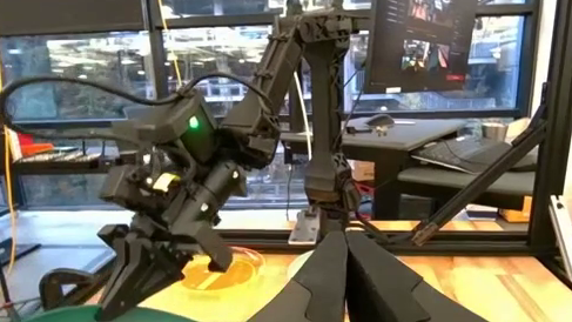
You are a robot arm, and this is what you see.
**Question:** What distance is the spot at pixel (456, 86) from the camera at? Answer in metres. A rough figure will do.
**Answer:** about 1.3 m

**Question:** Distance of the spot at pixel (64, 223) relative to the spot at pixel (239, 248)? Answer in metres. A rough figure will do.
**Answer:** about 3.2 m

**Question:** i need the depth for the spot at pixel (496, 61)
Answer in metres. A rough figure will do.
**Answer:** about 3.3 m

